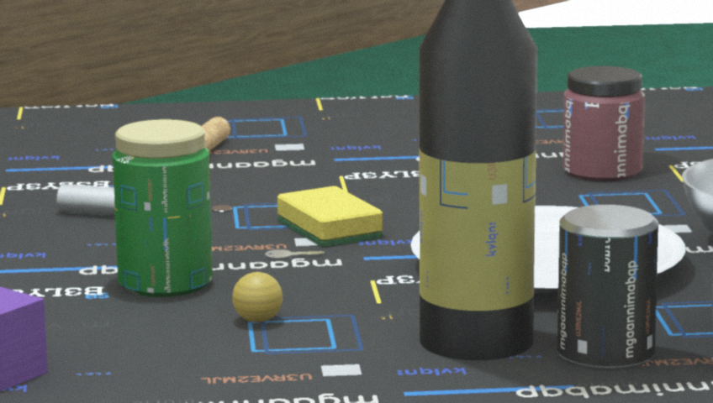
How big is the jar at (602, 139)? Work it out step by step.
Real size ≈ 11.4 cm
Edge pixels: (602, 181), (604, 66)
Apparent size = sqrt((604 - 602)^2 + (181 - 66)^2) = 115 px
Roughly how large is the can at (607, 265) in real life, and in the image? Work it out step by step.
Real size ≈ 12.6 cm
Edge pixels: (606, 370), (609, 205)
Apparent size = sqrt((609 - 606)^2 + (370 - 205)^2) = 165 px
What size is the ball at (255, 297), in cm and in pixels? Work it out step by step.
Real size ≈ 3.9 cm
Edge pixels: (232, 297), (282, 297)
Apparent size = 282 - 232 = 50 px
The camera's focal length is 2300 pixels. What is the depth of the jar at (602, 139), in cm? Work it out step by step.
Distance = focal length * real size / apparent size = 2300 * 11.4 / 115 = 228.0 cm
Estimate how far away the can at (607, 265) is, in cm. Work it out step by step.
Distance = focal length * real size / apparent size = 2300 * 12.6 / 165 = 175.6 cm
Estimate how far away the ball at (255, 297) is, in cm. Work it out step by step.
Distance = focal length * real size / apparent size = 2300 * 3.9 / 50 = 179.4 cm
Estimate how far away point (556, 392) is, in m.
1.67
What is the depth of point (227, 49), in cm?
589.9
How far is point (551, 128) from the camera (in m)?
2.40
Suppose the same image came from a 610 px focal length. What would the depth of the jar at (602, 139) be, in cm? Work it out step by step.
Distance = focal length * real size / apparent size = 610 * 11.4 / 115 = 60.5 cm
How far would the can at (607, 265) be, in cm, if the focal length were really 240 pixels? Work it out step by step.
Distance = focal length * real size / apparent size = 240 * 12.6 / 165 = 18.3 cm
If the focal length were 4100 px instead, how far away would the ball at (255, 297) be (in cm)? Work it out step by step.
Distance = focal length * real size / apparent size = 4100 * 3.9 / 50 = 319.8 cm
